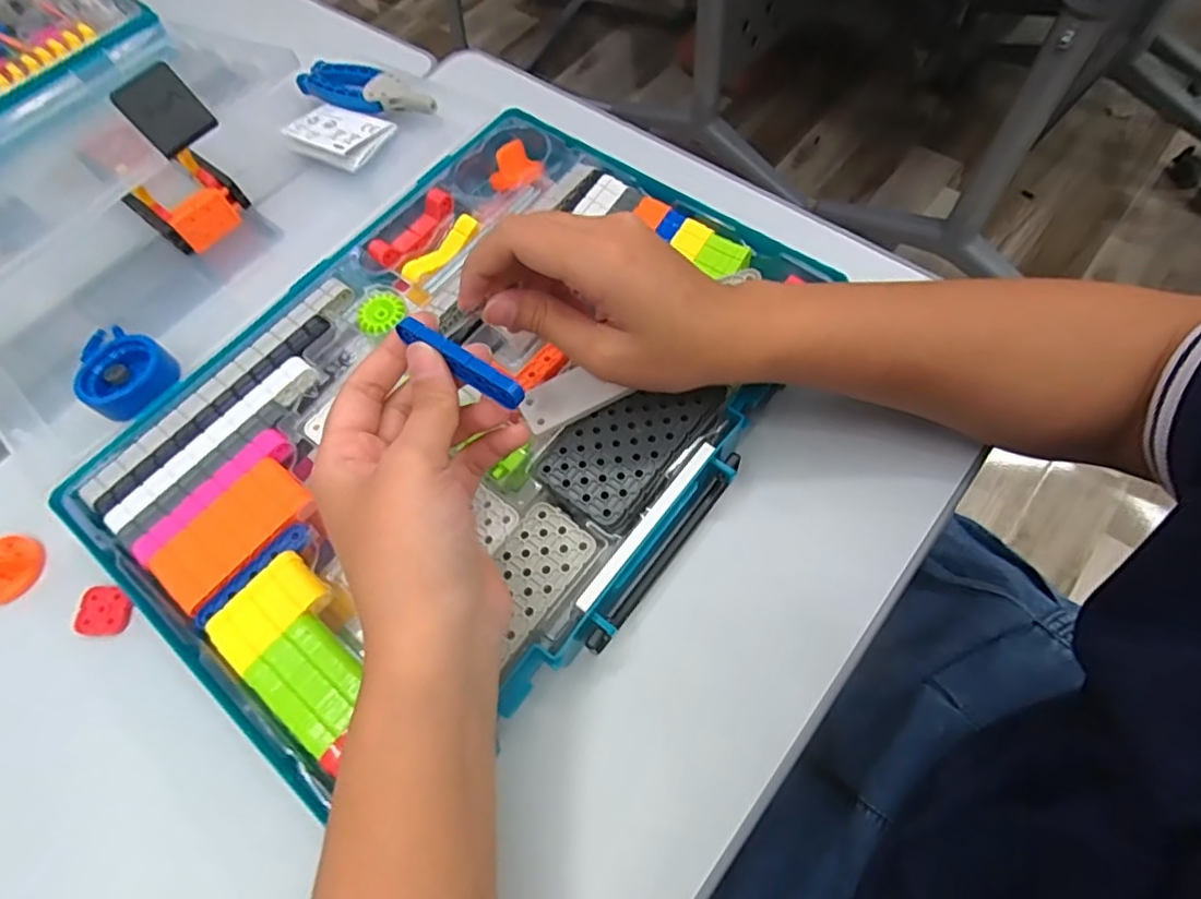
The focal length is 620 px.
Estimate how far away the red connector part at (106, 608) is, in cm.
32.9
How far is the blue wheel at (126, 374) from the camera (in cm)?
36.0
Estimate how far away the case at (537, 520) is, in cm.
34.2
